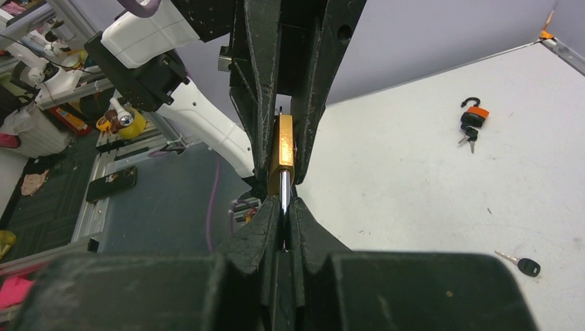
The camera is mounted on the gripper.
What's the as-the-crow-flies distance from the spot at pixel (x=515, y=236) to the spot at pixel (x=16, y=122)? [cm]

Roughly 269.6 centimeters.

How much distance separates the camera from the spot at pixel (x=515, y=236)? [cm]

About 51.9 centimeters from the camera.

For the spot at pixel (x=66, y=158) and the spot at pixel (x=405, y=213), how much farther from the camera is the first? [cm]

Roughly 170.9 centimeters.

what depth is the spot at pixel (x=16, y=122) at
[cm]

197.9 centimeters or so.

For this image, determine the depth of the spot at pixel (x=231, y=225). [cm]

The camera is 67.0 centimeters from the spot at pixel (x=231, y=225).

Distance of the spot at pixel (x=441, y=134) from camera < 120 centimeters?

yep

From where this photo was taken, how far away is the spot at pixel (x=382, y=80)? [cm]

I'd estimate 83.2 centimeters.

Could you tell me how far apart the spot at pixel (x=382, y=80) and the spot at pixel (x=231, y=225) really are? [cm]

Just about 56.2 centimeters.

